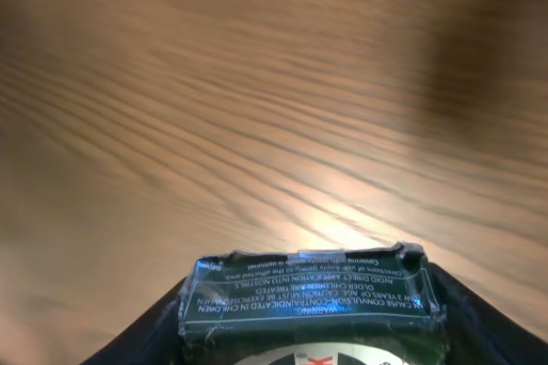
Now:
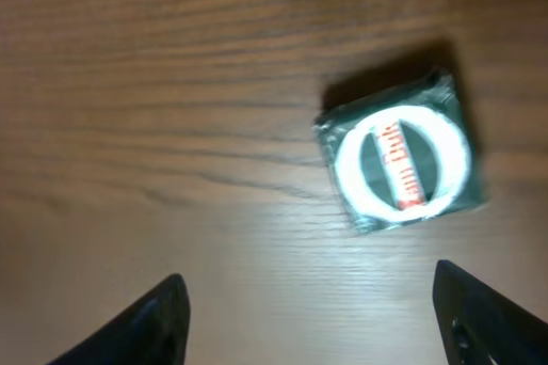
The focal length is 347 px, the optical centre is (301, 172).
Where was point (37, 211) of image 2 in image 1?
[133, 179]
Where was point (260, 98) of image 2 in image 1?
[359, 172]
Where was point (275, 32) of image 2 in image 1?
[396, 127]
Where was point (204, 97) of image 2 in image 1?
[312, 151]
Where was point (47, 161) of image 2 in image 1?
[159, 146]
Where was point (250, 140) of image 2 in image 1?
[335, 200]
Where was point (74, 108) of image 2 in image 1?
[200, 115]
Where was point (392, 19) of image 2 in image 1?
[503, 157]
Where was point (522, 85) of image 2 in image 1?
out of view
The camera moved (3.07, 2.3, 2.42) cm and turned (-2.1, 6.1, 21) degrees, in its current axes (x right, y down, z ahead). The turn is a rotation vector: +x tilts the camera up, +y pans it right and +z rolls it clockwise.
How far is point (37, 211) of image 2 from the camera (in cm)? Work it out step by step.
Same point in image 1: (133, 179)
Lens distortion: small
Without the rotation = (133, 179) rotated by (2.1, -6.1, -21) degrees = (99, 237)
Disparity in x = 99 − 37 = 62 px
Pixels from centre = 99 − 301 = -202 px
Depth = (focal length × move right − pixels from centre × move ahead) ÷ disparity = (347 × 3.07 − (-202) × 2.42) ÷ 62 = (1065.29 − (-488.84)) ÷ 62 = 1554.13 ÷ 62 = 25.1 cm
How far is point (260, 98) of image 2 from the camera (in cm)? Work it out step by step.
Same point in image 1: (359, 172)
Lens distortion: small
Without the rotation = (359, 172) rotated by (2.1, -6.1, -21) degrees = (316, 146)
Disparity in x = 316 − 260 = 56 px
Pixels from centre = 316 − 301 = 15 px
Depth = (focal length × move right − pixels from centre × move ahead) ÷ disparity = (347 × 3.07 − 15 × 2.42) ÷ 56 = (1065.29 − 36.3) ÷ 56 = 1028.99 ÷ 56 = 18.4 cm
